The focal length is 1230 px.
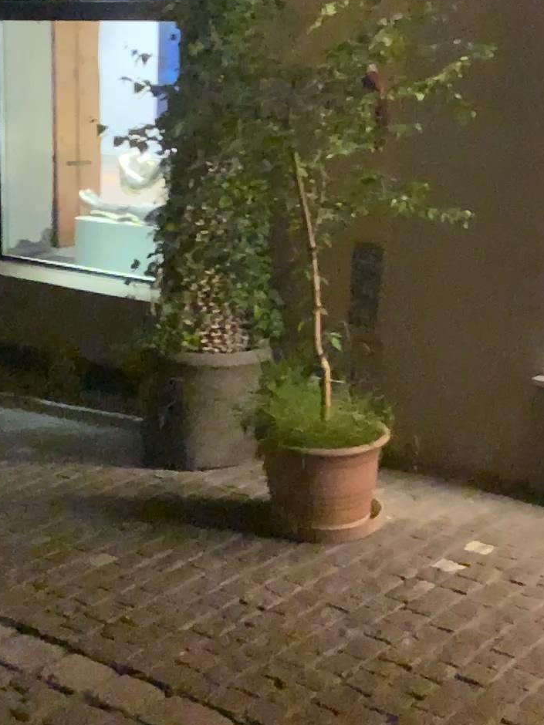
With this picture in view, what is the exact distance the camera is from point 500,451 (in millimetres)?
4899

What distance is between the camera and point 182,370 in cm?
478

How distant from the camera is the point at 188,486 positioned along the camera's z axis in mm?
4812

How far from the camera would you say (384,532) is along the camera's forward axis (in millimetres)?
4457

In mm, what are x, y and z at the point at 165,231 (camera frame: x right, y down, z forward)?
(-393, -480, 4502)

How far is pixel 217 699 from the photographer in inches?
131

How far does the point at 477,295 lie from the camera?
4895mm

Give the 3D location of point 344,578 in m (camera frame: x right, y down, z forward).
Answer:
(0.24, 0.71, 4.07)

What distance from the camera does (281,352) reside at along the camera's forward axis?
4704 millimetres

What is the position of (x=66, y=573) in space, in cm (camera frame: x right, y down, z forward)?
(-69, 71, 415)

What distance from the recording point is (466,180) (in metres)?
4.84

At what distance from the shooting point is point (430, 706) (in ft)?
10.7
